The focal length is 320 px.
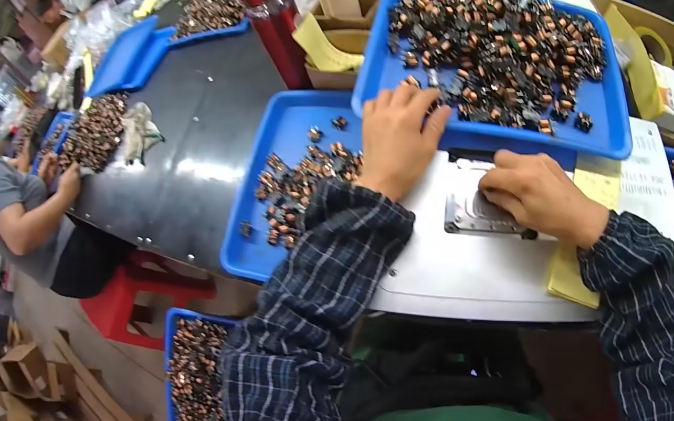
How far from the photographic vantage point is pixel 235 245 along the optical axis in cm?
48.6

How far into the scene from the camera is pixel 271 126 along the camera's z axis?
0.556 metres

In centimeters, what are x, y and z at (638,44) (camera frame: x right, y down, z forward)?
(55.8, -31.7, 33.8)

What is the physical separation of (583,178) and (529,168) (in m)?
0.114

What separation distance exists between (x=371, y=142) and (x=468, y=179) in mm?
110

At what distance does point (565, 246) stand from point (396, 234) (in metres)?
0.168

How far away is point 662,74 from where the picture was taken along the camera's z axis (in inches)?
12.04

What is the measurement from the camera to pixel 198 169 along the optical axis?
597 millimetres

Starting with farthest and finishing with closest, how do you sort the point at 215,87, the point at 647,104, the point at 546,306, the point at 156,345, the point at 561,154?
the point at 156,345 > the point at 215,87 > the point at 647,104 > the point at 561,154 > the point at 546,306

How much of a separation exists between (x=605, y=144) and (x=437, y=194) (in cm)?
21.4

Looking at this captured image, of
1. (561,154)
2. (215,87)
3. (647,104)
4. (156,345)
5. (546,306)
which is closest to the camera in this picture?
(546,306)

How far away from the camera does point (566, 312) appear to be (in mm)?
237

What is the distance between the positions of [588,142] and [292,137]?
0.447 metres

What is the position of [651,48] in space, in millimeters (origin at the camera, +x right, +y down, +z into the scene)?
(645, -343, 356)

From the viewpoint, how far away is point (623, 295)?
182 millimetres

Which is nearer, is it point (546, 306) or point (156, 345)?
point (546, 306)

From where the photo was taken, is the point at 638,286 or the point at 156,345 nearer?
the point at 638,286

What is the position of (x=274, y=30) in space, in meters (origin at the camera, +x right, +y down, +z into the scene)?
(-0.111, -0.284, 0.450)

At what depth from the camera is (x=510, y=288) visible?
0.257 m

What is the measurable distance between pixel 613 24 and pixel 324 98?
63.1 cm

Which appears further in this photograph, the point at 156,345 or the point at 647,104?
the point at 156,345

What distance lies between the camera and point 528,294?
9.85 inches

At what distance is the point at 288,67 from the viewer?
531mm
